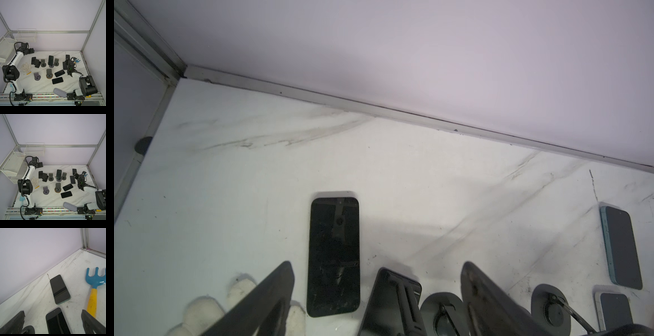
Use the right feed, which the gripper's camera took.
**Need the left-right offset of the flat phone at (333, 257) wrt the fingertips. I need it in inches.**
2.6 in to the left, more or less.

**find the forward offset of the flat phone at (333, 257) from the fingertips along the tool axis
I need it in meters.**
Roughly 0.126 m.

